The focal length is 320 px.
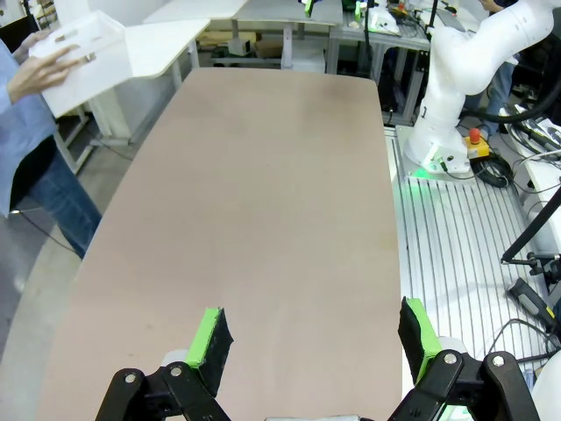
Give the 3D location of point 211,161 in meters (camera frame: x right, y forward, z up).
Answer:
(-0.156, 0.700, 0.123)

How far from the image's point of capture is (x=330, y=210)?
0.62 m

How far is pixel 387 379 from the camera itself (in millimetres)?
425

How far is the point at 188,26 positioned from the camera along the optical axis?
4.223 feet

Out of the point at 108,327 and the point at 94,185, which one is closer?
the point at 108,327

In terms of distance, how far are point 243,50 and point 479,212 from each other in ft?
6.60

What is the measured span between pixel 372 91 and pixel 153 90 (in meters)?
1.85

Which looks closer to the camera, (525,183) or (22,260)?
(525,183)

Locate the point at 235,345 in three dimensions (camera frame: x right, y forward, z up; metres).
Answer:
(-0.070, 0.461, -0.199)

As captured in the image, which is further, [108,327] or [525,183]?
[525,183]

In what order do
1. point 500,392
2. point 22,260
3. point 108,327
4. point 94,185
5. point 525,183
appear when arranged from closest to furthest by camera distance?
point 500,392 < point 108,327 < point 525,183 < point 22,260 < point 94,185

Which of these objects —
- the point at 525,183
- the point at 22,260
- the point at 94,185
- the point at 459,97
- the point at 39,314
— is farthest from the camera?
the point at 94,185

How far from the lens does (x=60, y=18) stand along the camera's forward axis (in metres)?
1.30

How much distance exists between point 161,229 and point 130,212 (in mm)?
93

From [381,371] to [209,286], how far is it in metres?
0.31

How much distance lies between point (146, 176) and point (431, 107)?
29.33 inches

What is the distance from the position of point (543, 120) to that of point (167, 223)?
1357 mm

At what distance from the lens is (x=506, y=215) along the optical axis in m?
0.79

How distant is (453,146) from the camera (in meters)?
0.83

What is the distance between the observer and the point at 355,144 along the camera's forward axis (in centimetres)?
74.0

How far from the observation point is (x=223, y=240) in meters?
0.58

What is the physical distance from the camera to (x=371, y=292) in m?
0.51

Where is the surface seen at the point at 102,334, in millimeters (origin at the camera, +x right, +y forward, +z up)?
(-306, 459, -203)
